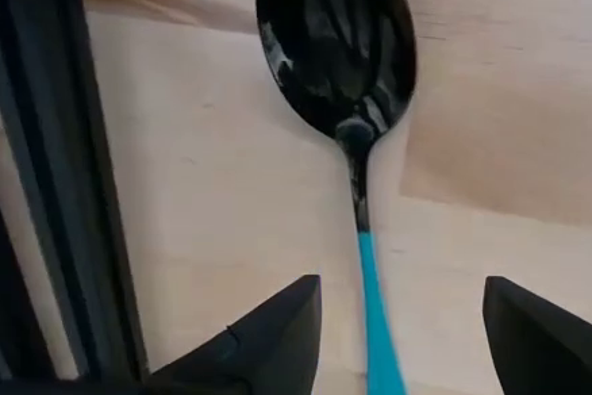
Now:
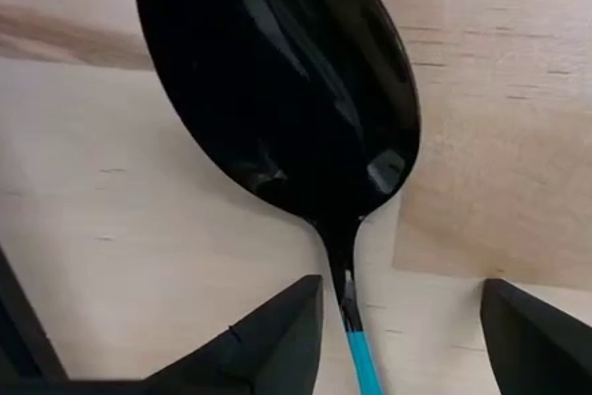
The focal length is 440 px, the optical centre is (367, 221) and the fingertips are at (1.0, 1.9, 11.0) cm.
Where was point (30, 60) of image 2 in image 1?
[170, 23]
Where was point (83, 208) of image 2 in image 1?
[178, 134]
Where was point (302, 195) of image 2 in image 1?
[331, 110]
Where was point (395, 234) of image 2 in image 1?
[403, 167]
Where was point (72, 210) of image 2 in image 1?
[169, 134]
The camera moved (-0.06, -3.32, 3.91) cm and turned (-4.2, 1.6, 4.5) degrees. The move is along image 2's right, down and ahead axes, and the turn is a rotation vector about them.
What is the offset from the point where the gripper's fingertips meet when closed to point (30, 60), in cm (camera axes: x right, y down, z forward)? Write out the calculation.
In image 1: (170, 23)
Lens distortion: small
Without the rotation = (170, 23) rotated by (4.2, -1.6, -4.5) degrees = (131, -3)
Shift in x = 131 - 30 = 101 px
Pixels from centre = 131 - 367 = -236 px
Depth = (focal length * move right - pixels from centre * move ahead) / shift = (440 * (-0.06) - (-236) * 3.91) / 101 = (-26.4 - (-922.76)) / 101 = 896.36 / 101 = 8.9 cm
Right of the camera = (x - centre x) * depth / focal length = (30 - 367) * 8.9 / 440 = -6.8 cm
Down from the camera = (y - centre y) * depth / focal length = (60 - 221) * 8.9 / 440 = -3.3 cm
From the fingertips = (right, down, depth) - fingertips = (-6.8, -3.3, 8.9) - (1.0, 1.9, 11.0) = (-7.8, -5.2, -2.1) cm
Is that point where the fingertips would close? no
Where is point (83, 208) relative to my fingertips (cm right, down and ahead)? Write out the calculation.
In image 1: (178, 134)
Lens distortion: small
Without the rotation = (178, 134) rotated by (4.2, -1.6, -4.5) degrees = (152, 115)
Shift in y = 115 - 208 = -93 px
Pixels from centre = 115 - 221 = -106 px
Depth = (focal length * move down - pixels from centre * move ahead) / shift = (440 * (-3.32) - (-106) * 3.91) / (-93) = (-1460.8 - (-414.46)) / (-93) = -1046.34 / (-93) = 11.3 cm
Right of the camera = (x - centre x) * depth / focal length = (83 - 367) * 11.3 / 440 = -7.3 cm
Down from the camera = (y - centre y) * depth / focal length = (208 - 221) * 11.3 / 440 = -0.3 cm
From the fingertips = (right, down, depth) - fingertips = (-7.3, -0.3, 11.3) - (1.0, 1.9, 11.0) = (-8.3, -2.2, 0.3) cm
Is that point where the fingertips would close? no
